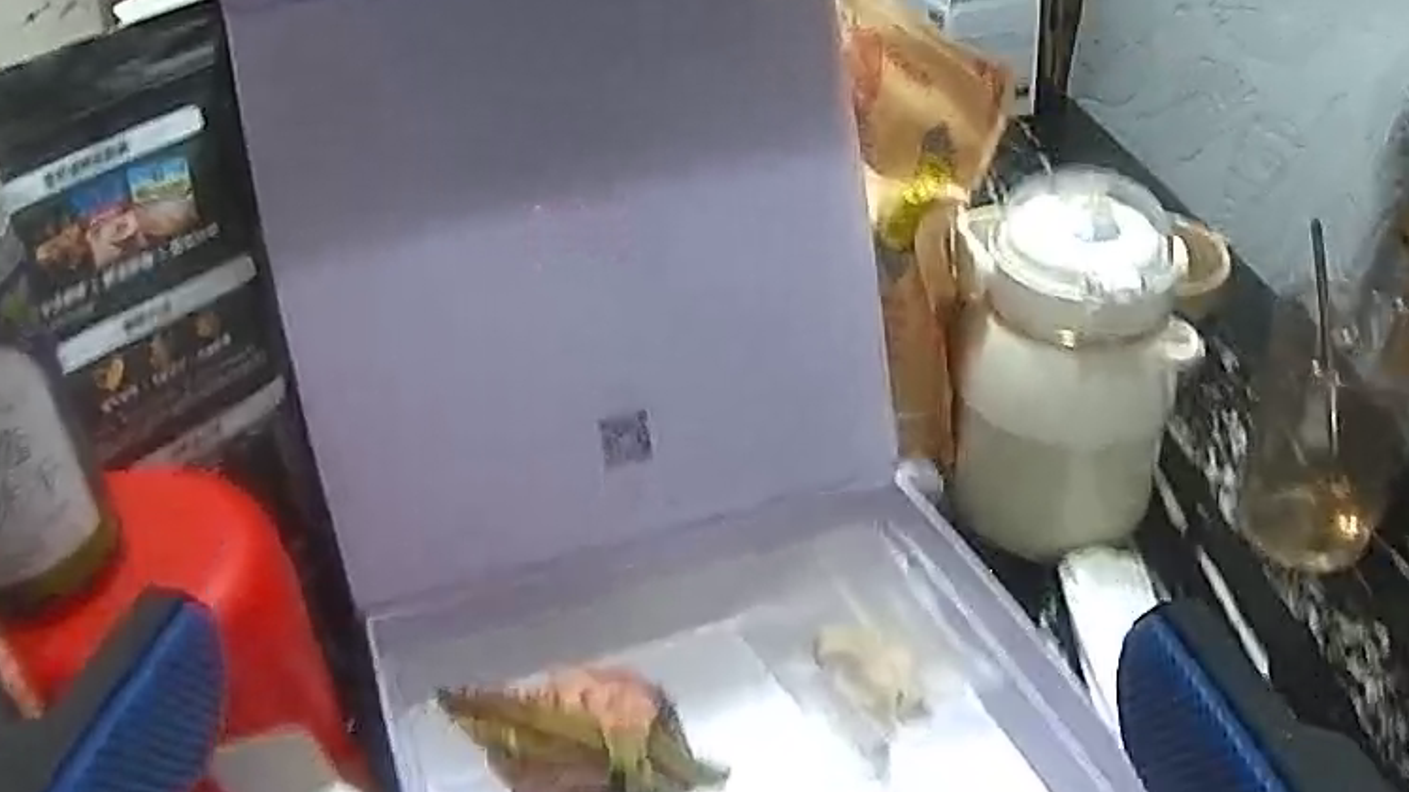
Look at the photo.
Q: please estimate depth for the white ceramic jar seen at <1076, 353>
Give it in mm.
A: 430 millimeters
